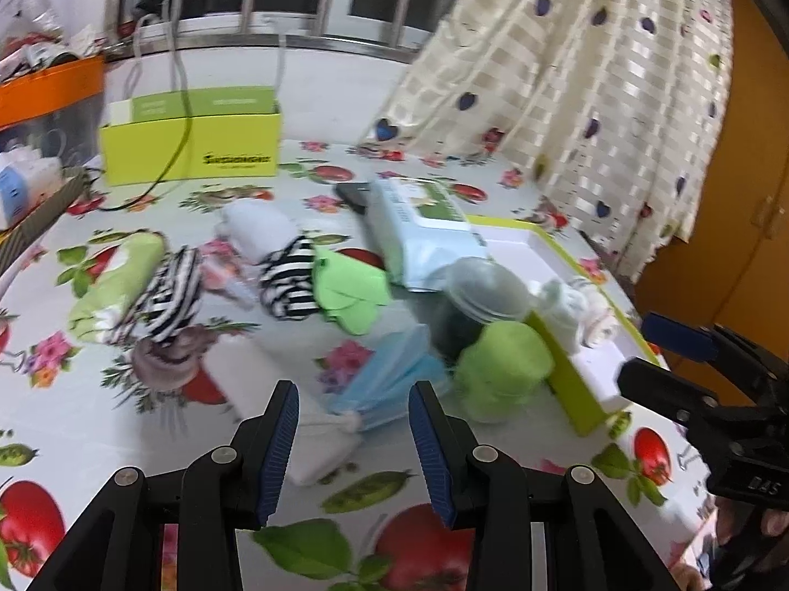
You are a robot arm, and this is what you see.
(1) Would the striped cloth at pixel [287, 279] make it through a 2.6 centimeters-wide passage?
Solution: Nope
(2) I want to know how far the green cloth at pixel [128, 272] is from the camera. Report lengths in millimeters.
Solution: 220 millimeters
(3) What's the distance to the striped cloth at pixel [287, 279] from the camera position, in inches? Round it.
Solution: 10 inches
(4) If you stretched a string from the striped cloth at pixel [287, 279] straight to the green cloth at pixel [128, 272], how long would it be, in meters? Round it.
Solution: 0.13 meters
